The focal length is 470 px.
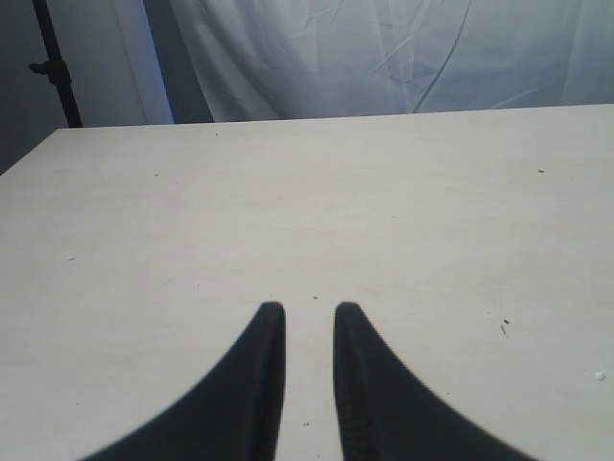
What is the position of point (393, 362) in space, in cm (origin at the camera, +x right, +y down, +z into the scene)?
(1.6, 2.8, 8.8)

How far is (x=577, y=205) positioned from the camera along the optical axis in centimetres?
43.9

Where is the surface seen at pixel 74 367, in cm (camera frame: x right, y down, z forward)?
(-15.2, 10.4, 31.3)

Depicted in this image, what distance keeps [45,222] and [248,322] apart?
0.26 m

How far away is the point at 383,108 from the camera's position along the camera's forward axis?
740 mm

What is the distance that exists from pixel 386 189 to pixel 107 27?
1.955 ft

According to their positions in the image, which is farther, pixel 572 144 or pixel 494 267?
pixel 572 144

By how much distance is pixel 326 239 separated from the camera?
41.3 centimetres

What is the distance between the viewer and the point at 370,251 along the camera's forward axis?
39.7cm

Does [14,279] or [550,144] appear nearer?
[14,279]

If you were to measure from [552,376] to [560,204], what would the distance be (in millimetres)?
204

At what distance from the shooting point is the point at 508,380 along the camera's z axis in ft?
0.95

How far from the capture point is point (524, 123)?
1.934 ft

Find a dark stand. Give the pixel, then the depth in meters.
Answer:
(52, 68), 0.698 meters

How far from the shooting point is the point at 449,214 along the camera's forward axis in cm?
43.5

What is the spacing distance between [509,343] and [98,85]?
78.1 centimetres

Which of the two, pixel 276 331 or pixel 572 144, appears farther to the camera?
pixel 572 144

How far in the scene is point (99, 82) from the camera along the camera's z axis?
32.74 inches
